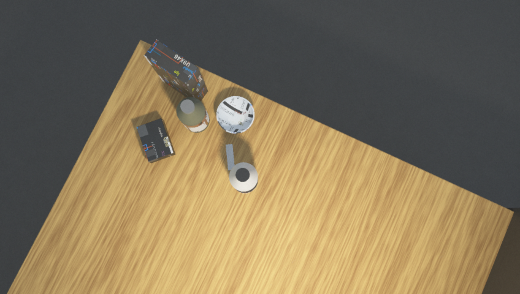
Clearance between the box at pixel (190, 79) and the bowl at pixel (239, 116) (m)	0.051
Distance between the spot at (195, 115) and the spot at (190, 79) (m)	0.089
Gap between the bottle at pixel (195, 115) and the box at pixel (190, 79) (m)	0.006
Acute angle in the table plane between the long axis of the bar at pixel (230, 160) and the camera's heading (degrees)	7
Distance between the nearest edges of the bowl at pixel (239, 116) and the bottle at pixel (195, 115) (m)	0.020
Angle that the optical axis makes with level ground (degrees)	82
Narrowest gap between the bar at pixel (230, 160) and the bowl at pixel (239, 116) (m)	0.032
